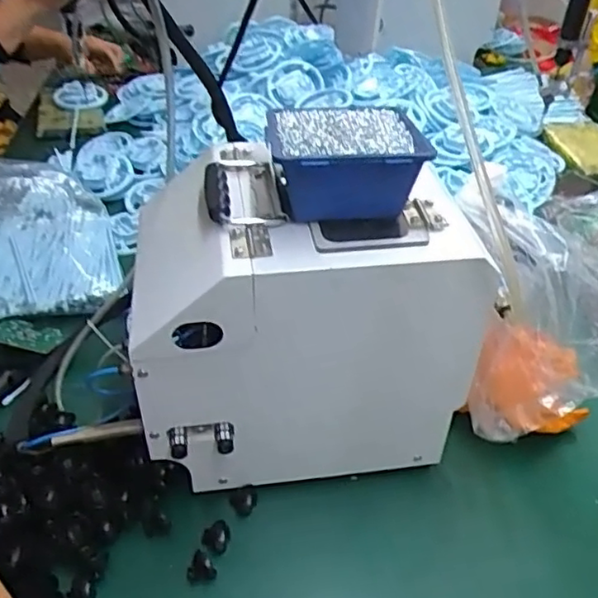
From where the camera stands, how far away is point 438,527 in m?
0.645

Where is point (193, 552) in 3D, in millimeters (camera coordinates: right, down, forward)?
(-98, 236, 589)

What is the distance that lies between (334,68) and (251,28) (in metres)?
0.317

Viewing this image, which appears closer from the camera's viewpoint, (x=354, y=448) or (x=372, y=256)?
(x=372, y=256)

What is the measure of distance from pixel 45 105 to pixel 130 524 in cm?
106.6

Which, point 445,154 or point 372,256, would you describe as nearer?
point 372,256

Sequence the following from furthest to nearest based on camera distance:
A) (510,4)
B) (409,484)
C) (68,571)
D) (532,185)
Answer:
1. (510,4)
2. (532,185)
3. (409,484)
4. (68,571)

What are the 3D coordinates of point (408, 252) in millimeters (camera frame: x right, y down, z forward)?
(85, -36, 490)

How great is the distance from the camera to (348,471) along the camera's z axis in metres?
0.642

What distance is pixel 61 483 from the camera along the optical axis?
24.16 inches

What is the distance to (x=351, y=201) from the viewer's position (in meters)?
0.498

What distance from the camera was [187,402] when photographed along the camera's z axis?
549 mm

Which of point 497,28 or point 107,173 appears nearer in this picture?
point 107,173

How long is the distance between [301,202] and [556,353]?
0.362 metres

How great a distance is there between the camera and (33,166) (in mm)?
1037

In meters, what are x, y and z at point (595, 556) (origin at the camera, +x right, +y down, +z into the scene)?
(0.283, 0.246, 0.604)

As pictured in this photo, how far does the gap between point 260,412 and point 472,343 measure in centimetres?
20.0

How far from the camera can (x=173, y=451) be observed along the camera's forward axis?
56.2cm

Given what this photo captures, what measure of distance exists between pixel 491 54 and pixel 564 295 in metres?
1.451

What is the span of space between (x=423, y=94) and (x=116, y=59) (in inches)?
28.91

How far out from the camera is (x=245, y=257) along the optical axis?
48.2 centimetres

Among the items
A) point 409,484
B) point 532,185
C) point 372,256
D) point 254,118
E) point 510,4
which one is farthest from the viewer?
point 510,4

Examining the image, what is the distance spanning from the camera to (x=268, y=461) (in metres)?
0.615
